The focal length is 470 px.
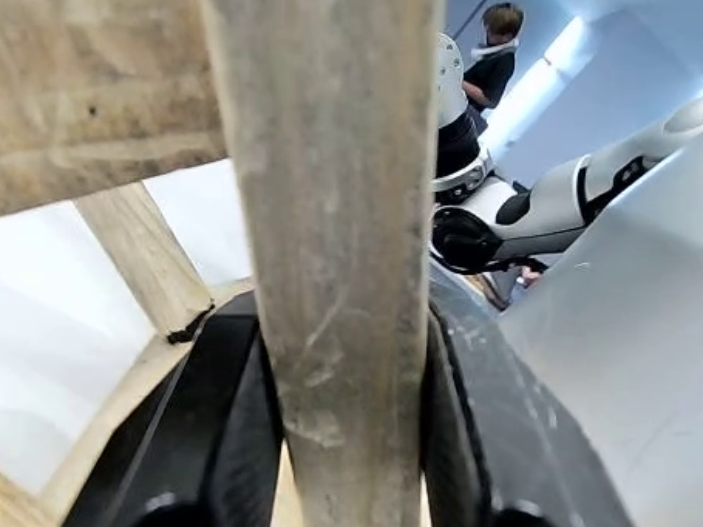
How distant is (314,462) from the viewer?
79mm

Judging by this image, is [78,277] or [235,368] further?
[78,277]

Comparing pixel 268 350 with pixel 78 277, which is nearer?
pixel 268 350

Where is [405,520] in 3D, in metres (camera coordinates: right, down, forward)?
(0.010, 0.048, 0.086)

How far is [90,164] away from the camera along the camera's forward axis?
75 mm

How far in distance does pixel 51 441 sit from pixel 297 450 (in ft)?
0.521

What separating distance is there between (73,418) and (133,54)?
186mm

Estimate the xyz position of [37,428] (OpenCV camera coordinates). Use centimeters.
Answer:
(-12.3, 6.5, 18.7)

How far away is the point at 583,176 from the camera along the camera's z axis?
0.334 m

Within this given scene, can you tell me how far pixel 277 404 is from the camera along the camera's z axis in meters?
0.075

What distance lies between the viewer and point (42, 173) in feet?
0.251

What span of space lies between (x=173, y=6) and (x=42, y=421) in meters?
0.189

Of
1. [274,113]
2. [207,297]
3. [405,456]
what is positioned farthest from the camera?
[207,297]

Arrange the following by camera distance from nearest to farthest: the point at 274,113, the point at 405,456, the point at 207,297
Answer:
1. the point at 274,113
2. the point at 405,456
3. the point at 207,297

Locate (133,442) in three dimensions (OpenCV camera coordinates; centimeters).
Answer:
(-2.6, 2.2, 5.8)

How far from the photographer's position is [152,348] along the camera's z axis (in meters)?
0.255

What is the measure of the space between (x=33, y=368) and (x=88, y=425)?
0.115 ft

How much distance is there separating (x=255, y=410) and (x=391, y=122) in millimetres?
43

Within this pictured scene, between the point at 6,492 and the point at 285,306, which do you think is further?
the point at 6,492

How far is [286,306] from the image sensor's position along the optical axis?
0.063 metres

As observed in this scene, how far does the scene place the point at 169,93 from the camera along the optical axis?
68 mm

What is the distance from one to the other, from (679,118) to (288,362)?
31.4 centimetres

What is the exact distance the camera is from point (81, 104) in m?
0.070
